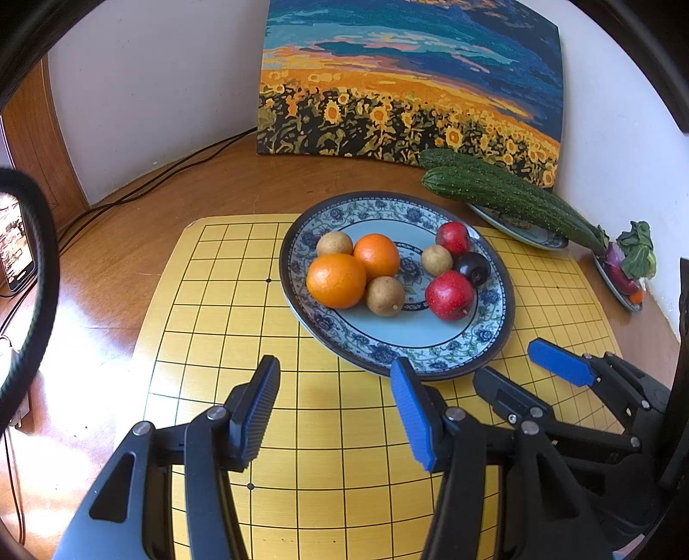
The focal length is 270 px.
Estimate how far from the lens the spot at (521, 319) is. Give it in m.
0.174 m

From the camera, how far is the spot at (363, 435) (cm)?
12.3 cm

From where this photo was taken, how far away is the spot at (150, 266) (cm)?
19.1 cm

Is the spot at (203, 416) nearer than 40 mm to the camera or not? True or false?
false

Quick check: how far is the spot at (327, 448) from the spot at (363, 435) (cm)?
2.0 cm

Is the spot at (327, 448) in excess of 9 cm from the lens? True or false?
true

